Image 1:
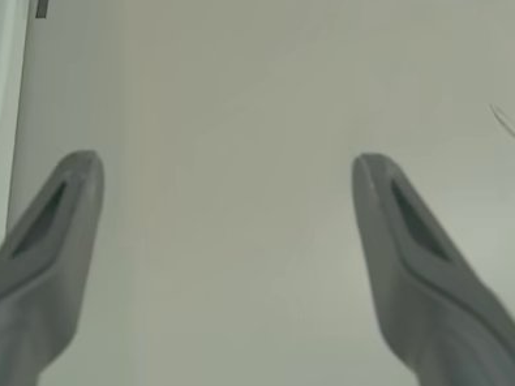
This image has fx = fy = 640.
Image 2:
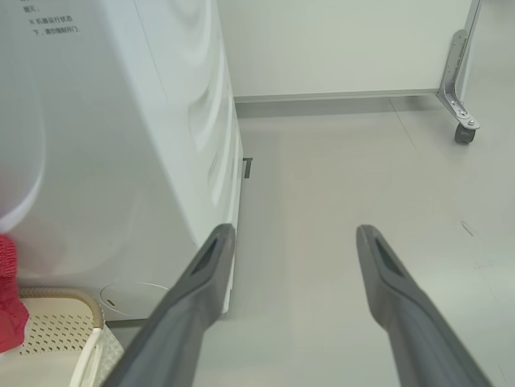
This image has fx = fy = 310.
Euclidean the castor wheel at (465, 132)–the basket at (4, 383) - 1.05 metres
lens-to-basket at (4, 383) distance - 0.46 metres
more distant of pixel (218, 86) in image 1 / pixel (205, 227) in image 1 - Pixel (218, 86) in image 1
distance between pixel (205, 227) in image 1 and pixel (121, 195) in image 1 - 0.08 metres
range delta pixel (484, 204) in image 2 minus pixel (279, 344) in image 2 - 0.16 metres
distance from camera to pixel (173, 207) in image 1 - 0.53 metres
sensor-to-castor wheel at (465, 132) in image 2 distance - 0.76 metres
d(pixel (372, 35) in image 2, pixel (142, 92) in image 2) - 0.73 metres
